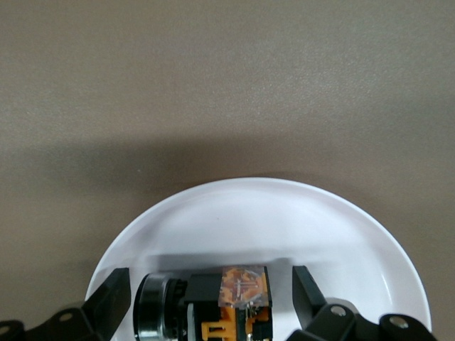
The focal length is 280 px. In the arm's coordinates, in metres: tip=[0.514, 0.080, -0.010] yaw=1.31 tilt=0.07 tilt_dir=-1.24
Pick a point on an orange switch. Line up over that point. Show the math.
Orange switch: pixel (227, 305)
Spot straight below the gripper: (210, 271)
Gap right in the image ≈ 0.011 m
Gap up in the image ≈ 0.004 m
Image right, in the arm's axes = (cos(yaw), sin(yaw)) = (cos(1.31), sin(1.31)) = (0.258, 0.966)
Image up, in the arm's axes = (-sin(yaw), cos(yaw)) = (-0.966, 0.258)
Move = gap right × image right + gap up × image up = 0.011 × (0.258, 0.966) + 0.004 × (-0.966, 0.258) = (-0.001, 0.012) m
Goal = tip + move = (0.514, 0.080) + (-0.001, 0.012) = (0.513, 0.092) m
Length of the move = √((-0.001)² + 0.012²) = 0.012 m
Lined up before moving (within 0.02 m)? 0.012 < 0.02, so yes
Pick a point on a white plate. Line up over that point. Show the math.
White plate: pixel (270, 219)
Spot straight below the gripper: (210, 271)
Gap right in the image ≈ 0.034 m
Gap up in the image ≈ 0.036 m
Image right, in the arm's axes = (cos(yaw), sin(yaw)) = (cos(1.31), sin(1.31)) = (0.258, 0.966)
Image up, in the arm's axes = (-sin(yaw), cos(yaw)) = (-0.966, 0.258)
Move = gap right × image right + gap up × image up = 0.034 × (0.258, 0.966) + 0.036 × (-0.966, 0.258) = (-0.026, 0.042) m
Goal = tip + move = (0.514, 0.080) + (-0.026, 0.042) = (0.488, 0.122) m
Length of the move = √((-0.026)² + 0.042²) = 0.049 m
Lined up before moving (within 0.02 m)? 0.049 ≥ 0.02, so no
